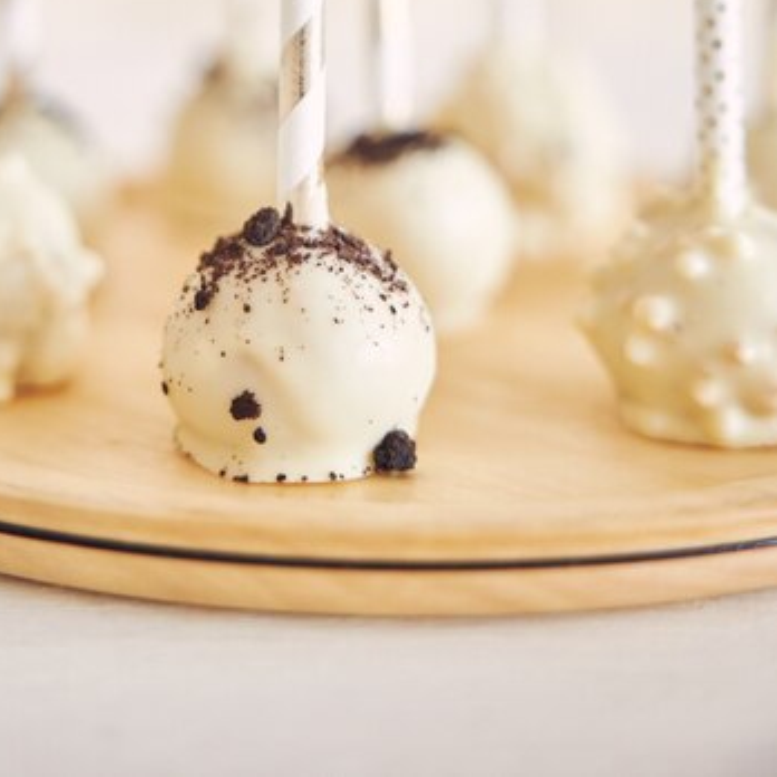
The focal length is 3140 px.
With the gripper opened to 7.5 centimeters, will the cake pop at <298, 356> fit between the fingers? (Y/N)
Y
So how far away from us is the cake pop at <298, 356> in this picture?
I'd say 44.9 centimeters.
